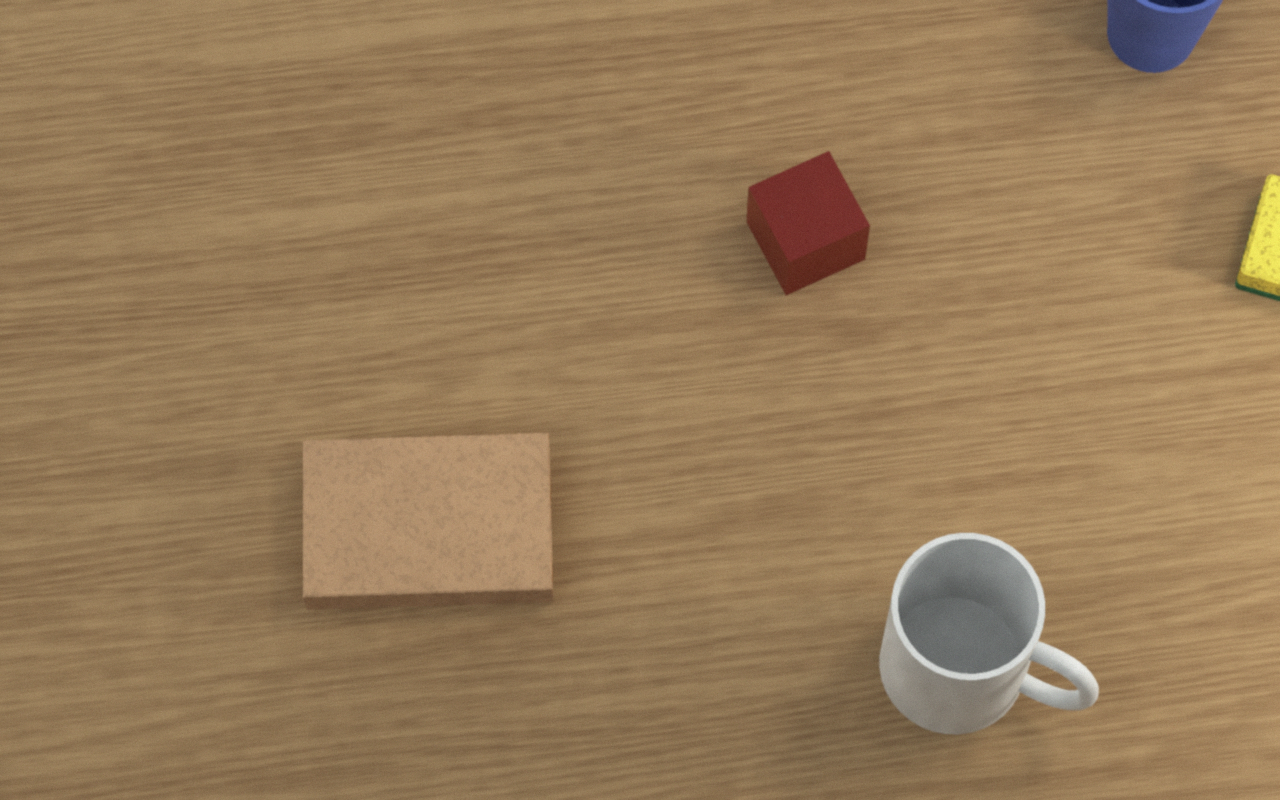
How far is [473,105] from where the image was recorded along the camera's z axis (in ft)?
6.445

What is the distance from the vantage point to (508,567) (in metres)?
1.851

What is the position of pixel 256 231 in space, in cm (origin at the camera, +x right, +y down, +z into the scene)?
(-20.3, -8.9, 194.0)

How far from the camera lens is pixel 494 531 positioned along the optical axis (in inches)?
73.14

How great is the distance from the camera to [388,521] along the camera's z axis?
1.860m

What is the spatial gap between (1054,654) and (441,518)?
1.050ft

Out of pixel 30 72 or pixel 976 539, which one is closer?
pixel 976 539

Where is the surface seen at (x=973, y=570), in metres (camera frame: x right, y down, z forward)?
(0.165, 0.084, 1.820)

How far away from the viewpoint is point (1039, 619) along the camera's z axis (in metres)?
1.760

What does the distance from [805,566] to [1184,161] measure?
0.998 ft

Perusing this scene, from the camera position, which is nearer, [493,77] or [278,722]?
[278,722]

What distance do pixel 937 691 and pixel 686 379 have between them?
0.234 metres

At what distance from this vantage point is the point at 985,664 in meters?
1.853

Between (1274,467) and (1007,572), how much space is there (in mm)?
182

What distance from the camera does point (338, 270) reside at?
1932 mm

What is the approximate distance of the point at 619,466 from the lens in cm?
189.4
